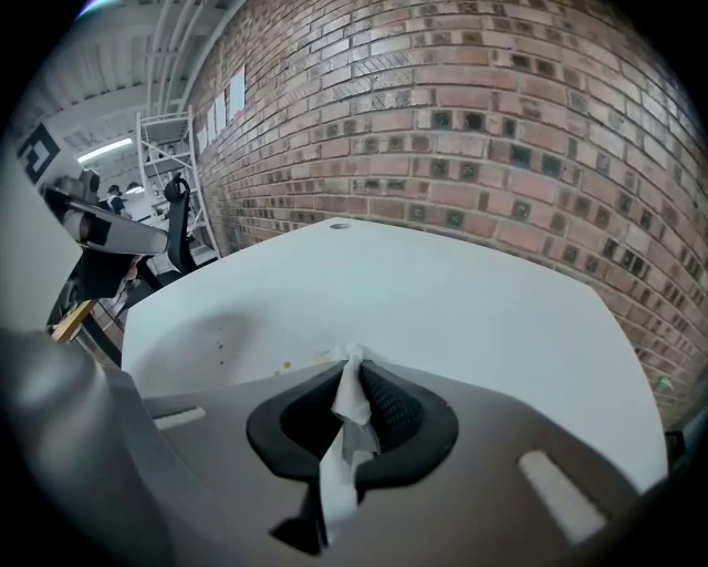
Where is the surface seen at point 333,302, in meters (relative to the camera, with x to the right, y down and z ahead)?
(-0.026, 0.028, 0.190)

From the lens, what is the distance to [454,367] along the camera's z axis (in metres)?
0.119

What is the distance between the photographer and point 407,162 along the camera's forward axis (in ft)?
1.220

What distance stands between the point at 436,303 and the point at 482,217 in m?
0.314

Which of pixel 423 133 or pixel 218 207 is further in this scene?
pixel 218 207

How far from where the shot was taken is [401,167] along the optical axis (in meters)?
0.388

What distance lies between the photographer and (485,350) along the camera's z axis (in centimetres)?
12.9

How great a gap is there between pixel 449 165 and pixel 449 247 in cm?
20.2

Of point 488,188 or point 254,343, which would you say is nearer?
point 254,343

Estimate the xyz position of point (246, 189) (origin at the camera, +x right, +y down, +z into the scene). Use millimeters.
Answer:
(-672, -543, 839)

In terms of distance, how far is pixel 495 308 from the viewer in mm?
175

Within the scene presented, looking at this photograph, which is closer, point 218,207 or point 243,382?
point 243,382

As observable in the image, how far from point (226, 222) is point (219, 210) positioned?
0.173m

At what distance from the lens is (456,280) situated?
0.751 feet

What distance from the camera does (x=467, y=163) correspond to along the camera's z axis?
0.978ft

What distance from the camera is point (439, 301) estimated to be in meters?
0.190

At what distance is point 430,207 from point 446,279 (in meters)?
0.258

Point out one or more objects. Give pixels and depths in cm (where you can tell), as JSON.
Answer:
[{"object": "brick wall", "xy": [498, 123]}, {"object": "tabletop", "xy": [443, 300], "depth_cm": 19.2}, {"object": "crumpled white tissue", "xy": [352, 404]}]
